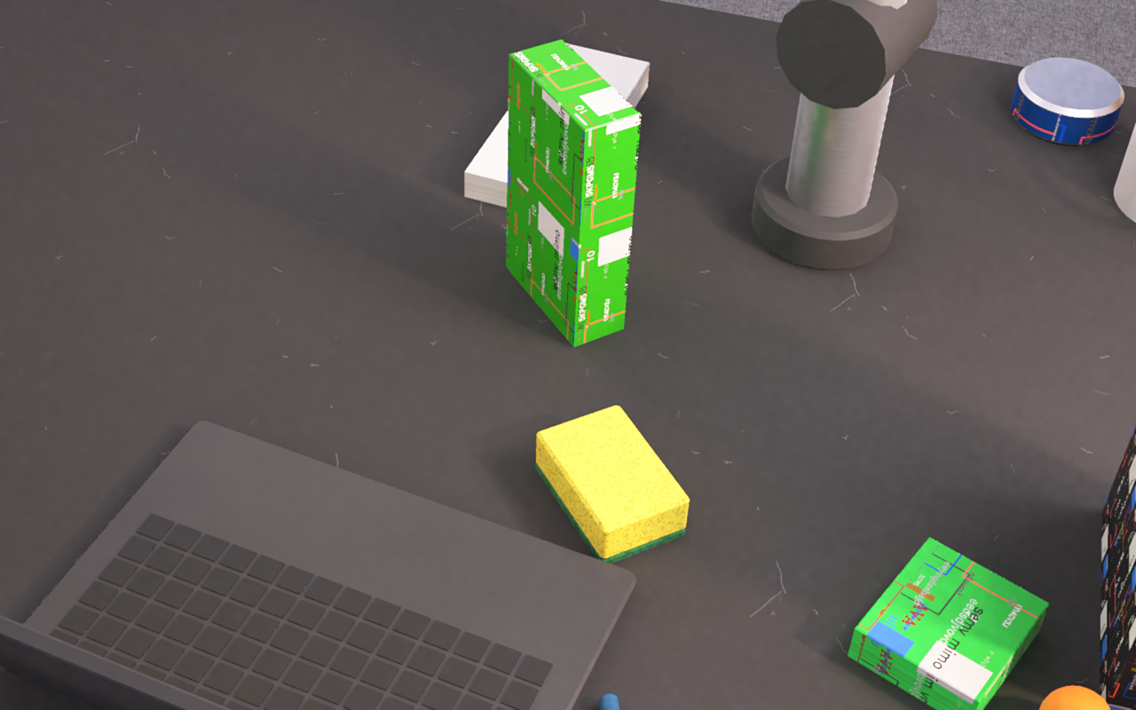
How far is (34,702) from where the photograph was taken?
88.2 centimetres

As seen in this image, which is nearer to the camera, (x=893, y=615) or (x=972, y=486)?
(x=893, y=615)

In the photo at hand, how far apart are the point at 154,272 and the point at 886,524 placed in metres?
0.540

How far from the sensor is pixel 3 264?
114.9cm

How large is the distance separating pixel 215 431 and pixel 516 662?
0.260m

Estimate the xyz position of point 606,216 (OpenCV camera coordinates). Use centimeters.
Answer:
(2.5, -9.0, 104.1)

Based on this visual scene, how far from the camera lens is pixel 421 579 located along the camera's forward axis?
938 mm

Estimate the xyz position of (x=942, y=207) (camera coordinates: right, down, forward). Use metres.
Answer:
(0.288, -0.114, 1.239)

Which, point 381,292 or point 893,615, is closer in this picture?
point 893,615

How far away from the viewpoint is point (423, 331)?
111.3 cm

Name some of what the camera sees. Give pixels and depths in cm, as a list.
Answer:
- sponge (611, 485): 96.9 cm

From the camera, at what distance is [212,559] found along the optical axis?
0.943 metres

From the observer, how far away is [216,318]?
3.660 ft

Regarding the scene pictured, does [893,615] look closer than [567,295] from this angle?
Yes

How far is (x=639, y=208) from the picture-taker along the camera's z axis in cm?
122.4

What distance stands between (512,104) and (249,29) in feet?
1.369

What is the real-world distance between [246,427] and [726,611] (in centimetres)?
33.2

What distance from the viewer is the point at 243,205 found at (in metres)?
1.209
